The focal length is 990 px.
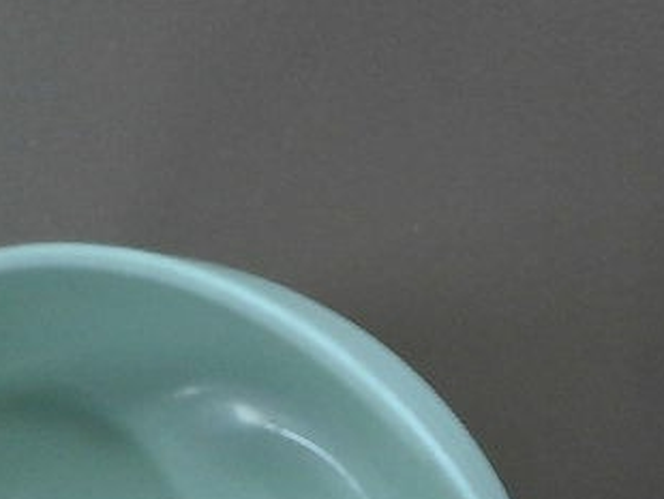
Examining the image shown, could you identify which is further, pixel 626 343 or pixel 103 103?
pixel 103 103

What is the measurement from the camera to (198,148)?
0.632ft

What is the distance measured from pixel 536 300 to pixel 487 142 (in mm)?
29

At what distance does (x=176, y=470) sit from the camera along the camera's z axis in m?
0.190

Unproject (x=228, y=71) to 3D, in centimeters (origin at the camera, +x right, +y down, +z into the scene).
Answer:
(-2.0, -3.4, 18.8)

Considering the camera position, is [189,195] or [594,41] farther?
[189,195]

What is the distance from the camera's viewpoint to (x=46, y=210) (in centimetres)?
20.7

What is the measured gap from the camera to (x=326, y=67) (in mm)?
181

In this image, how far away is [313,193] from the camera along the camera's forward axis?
18.4 cm

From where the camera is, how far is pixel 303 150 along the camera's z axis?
18.4cm

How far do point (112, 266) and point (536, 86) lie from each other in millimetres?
75

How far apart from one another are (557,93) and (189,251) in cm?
7.7

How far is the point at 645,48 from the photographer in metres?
0.158

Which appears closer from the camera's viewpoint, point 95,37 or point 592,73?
point 592,73

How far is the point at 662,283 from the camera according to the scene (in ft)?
0.532

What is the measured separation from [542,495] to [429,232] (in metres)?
0.050

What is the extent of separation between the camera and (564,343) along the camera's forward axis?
0.557 ft

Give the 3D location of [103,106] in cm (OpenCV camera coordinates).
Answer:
(-4.5, -2.9, 20.0)

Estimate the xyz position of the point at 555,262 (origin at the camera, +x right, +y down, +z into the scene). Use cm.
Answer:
(3.8, 0.2, 16.9)

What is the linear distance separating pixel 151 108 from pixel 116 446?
0.210ft

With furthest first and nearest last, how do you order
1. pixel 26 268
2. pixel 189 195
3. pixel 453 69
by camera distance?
pixel 189 195
pixel 453 69
pixel 26 268

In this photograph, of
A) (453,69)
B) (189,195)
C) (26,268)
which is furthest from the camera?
(189,195)
